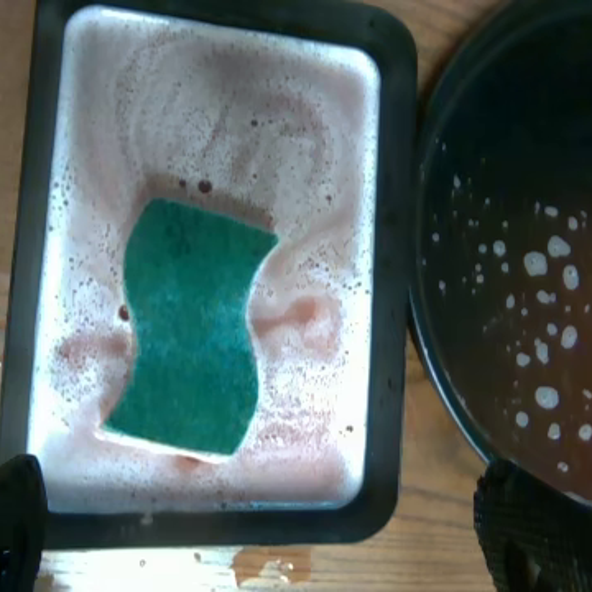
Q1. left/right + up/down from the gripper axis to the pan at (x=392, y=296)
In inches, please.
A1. right: 2.8 inches and down: 2.3 inches

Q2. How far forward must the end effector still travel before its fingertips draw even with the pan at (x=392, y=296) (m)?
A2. 0.198 meters

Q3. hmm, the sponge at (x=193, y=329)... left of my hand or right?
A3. left

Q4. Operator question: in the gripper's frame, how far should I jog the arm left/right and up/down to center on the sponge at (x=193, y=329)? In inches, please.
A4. left: 1.3 inches and down: 2.3 inches

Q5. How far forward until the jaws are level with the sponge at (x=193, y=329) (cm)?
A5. 16.0 centimeters

